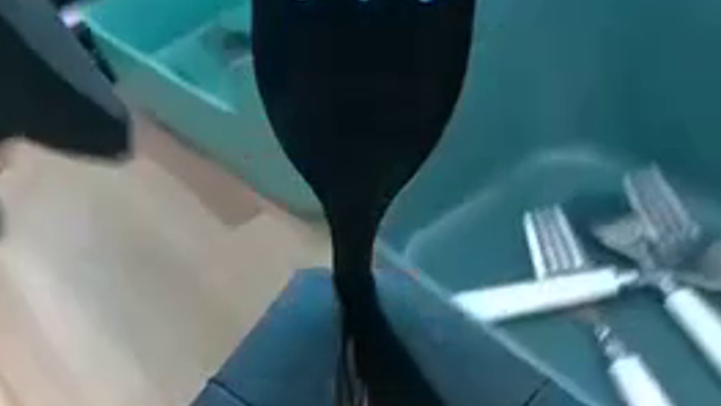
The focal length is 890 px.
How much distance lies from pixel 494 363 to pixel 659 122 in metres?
0.392

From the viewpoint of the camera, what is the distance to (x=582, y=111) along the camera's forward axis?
470mm

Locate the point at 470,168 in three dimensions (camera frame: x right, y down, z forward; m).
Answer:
(0.055, -0.018, 0.462)

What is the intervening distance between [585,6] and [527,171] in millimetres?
89

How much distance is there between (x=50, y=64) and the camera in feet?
0.496

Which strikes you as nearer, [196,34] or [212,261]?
[212,261]

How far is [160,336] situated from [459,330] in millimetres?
372

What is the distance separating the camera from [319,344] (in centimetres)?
8.4

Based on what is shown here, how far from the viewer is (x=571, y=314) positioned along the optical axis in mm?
406

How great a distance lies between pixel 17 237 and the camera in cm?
51.7

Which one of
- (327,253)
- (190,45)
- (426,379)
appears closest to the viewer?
(426,379)

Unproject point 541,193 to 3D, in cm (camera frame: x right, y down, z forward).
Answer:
(9.1, -0.5, 46.6)

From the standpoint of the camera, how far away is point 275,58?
9.7 centimetres

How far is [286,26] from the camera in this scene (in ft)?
0.317

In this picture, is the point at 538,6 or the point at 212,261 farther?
the point at 212,261

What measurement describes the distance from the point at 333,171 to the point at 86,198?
0.464 meters

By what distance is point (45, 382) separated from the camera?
429 millimetres

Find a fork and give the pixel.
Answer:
(355,4)
